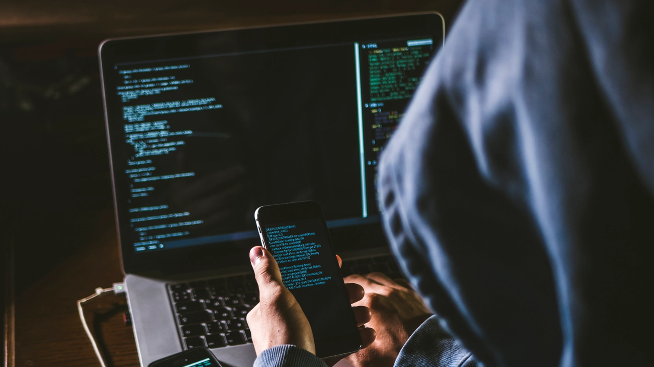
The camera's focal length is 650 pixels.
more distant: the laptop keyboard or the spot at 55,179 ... the spot at 55,179
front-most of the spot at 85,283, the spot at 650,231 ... the spot at 650,231
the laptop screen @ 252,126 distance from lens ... 66 centimetres
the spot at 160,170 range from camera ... 64 centimetres
